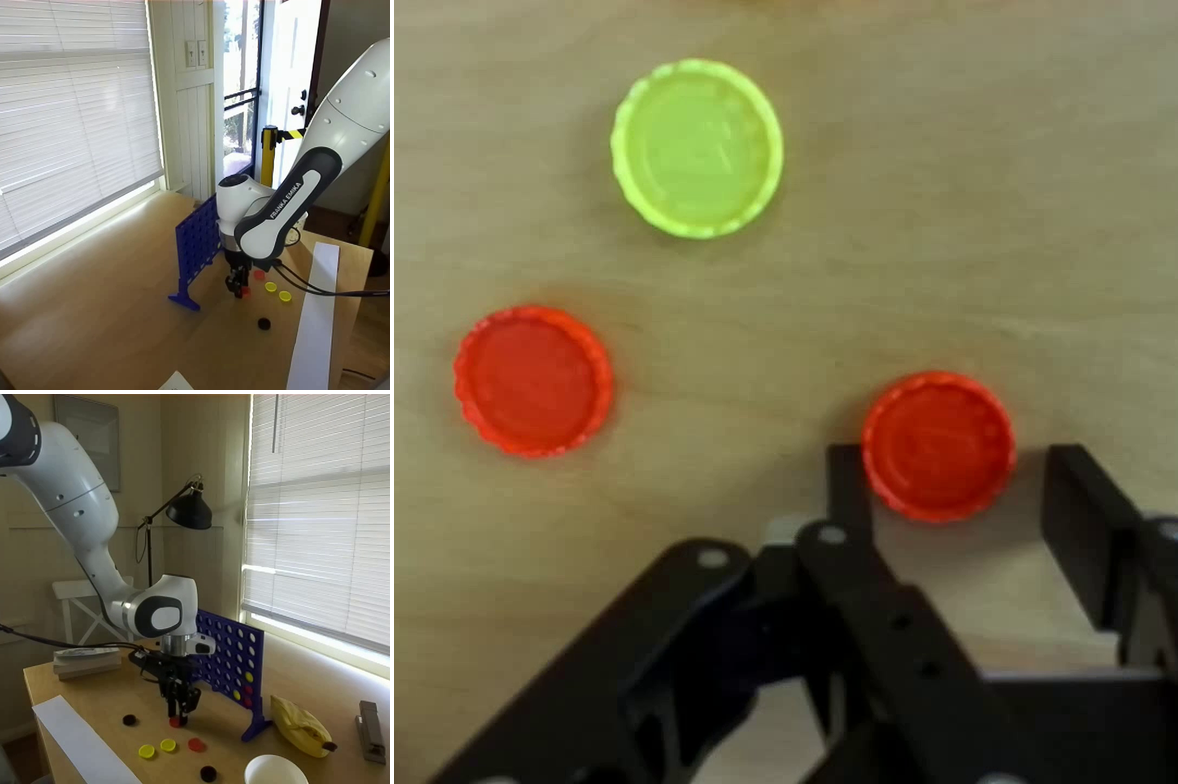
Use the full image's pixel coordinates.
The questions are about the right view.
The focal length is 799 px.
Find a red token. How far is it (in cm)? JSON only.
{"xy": [939, 447], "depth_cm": 16.7}
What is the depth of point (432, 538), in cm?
18.2
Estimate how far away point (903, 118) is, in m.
0.15
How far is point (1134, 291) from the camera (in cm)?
16.1
